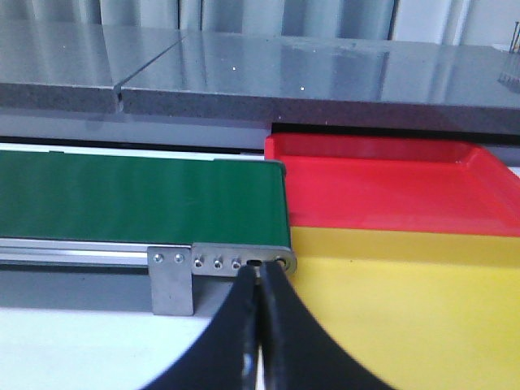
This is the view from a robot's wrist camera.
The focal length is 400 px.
Going by the picture, should the red tray seen at 345,182 be shifted right or left to make it less off-centre? Answer: left
If the goal is to get the yellow tray seen at 421,306 farther from the photo's vertical midline, should I tap its right or left side? Answer: left
